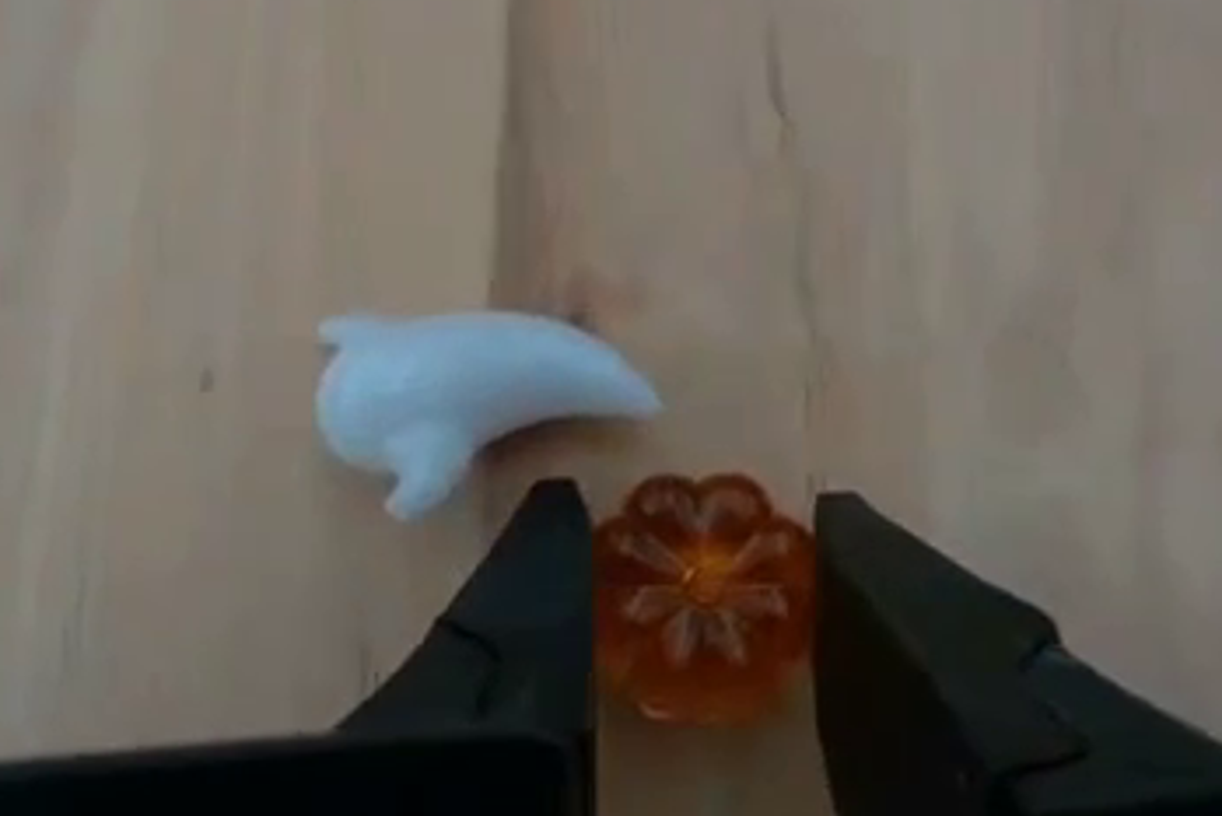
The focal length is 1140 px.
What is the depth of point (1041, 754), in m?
0.064
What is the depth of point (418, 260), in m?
0.125
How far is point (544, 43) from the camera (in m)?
0.133
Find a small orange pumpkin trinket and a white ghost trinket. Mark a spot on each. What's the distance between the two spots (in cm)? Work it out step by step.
Small orange pumpkin trinket: at (705, 593), depth ≈ 10.5 cm
White ghost trinket: at (463, 386), depth ≈ 11.2 cm
Offset in the image plane ≈ 3.0 cm
Depth offset = 11.2 - 10.5 = 0.7 cm
Distance = sqrt(offset in the image plane^2 + depth offset^2) = sqrt(3.0^2 + 0.7^2) = 3.1 cm
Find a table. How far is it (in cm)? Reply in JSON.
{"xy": [1108, 246], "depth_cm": 13.0}
